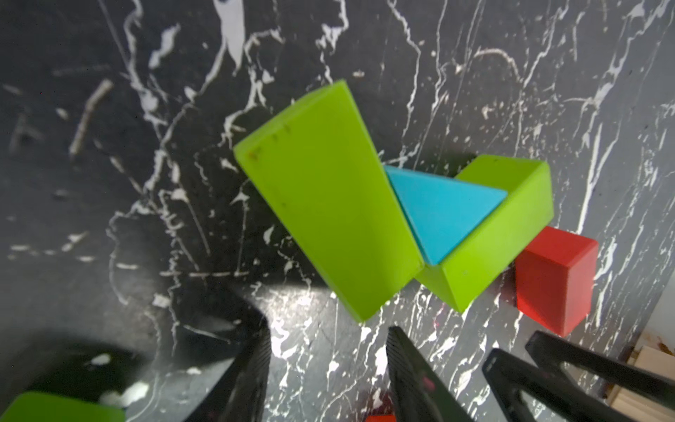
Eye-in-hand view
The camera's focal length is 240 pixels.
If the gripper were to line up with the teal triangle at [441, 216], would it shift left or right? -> Right.
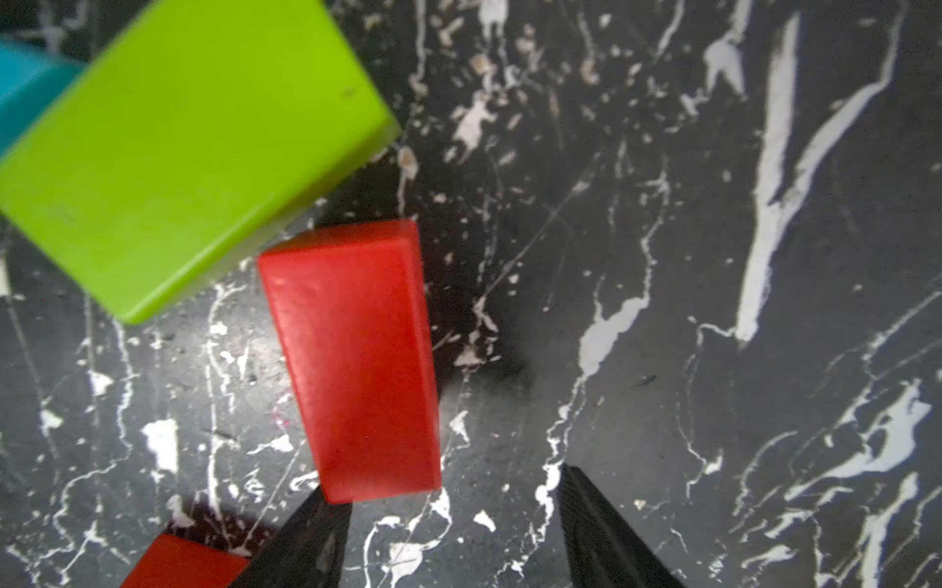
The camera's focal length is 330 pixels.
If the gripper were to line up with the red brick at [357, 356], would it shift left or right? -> Left.
